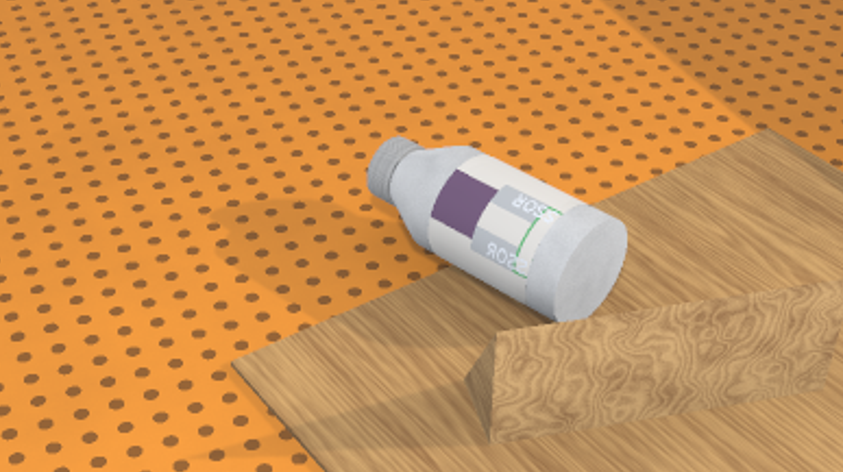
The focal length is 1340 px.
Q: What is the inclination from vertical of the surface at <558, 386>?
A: 0 deg
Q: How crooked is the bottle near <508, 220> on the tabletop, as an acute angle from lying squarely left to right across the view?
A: 43 deg
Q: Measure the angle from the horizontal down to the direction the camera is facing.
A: 37 deg
